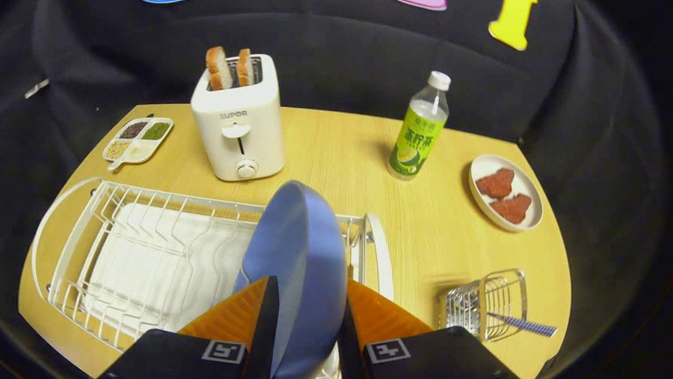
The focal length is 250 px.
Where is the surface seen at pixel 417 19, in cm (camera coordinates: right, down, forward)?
(18.8, -40.8, 38.4)

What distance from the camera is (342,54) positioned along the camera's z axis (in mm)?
459

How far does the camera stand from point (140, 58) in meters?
0.37

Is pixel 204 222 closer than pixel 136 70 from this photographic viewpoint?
Yes

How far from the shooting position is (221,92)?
267 millimetres

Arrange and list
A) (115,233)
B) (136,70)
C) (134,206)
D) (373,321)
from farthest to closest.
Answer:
(136,70) → (134,206) → (115,233) → (373,321)

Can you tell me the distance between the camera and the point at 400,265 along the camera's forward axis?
1.026 feet

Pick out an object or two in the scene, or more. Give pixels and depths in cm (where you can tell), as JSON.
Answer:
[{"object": "table", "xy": [347, 147], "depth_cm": 45.7}, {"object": "green-labelled bottle", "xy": [420, 130], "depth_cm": 32.8}, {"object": "small wire basket", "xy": [486, 302]}, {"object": "white toaster", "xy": [239, 125], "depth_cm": 27.7}, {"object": "blue plate", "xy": [298, 262]}, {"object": "dish rack", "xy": [120, 253], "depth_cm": 24.8}]

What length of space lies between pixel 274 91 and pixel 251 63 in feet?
0.37

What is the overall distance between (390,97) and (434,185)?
0.29m

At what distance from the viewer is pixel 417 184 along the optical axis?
0.41 metres

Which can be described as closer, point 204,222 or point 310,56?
point 204,222

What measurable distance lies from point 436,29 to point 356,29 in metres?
0.19

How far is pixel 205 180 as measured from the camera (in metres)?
0.36

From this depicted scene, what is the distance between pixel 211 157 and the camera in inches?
12.64

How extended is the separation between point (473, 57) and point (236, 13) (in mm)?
562

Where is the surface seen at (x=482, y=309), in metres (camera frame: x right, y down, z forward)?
(0.151, 0.138, 0.188)

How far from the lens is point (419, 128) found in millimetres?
327
